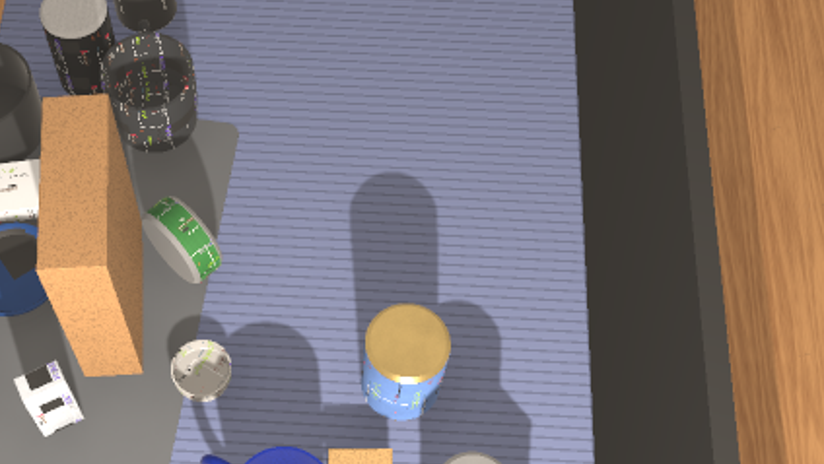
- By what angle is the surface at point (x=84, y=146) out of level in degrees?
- 0 deg
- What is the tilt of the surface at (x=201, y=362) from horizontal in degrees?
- 1 deg
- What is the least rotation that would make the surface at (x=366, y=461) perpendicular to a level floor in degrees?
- 90 deg
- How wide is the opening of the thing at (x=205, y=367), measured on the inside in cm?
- 5 cm
